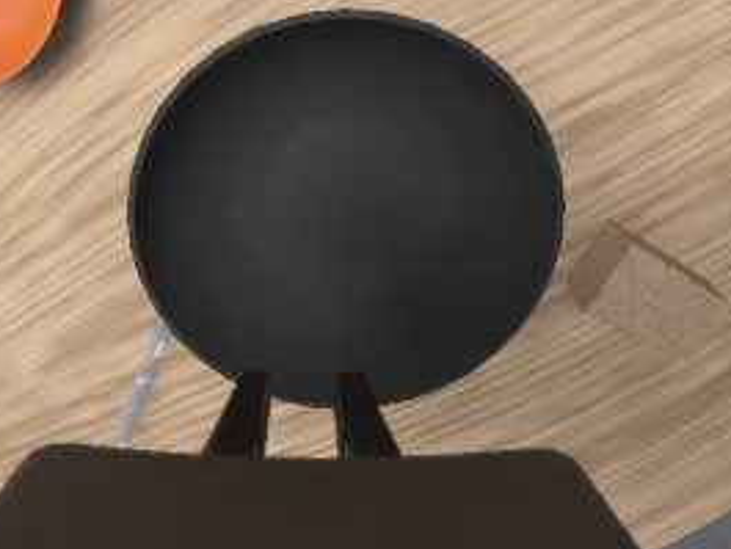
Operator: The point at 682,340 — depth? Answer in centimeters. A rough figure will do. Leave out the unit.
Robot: 28
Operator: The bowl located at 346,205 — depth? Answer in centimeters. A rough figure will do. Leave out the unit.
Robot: 26
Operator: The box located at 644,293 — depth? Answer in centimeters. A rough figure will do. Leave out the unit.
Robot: 26
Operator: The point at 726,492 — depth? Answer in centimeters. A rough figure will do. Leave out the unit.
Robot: 43
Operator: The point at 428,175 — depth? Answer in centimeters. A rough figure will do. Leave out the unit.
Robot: 26
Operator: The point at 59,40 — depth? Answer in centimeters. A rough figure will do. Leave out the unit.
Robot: 21
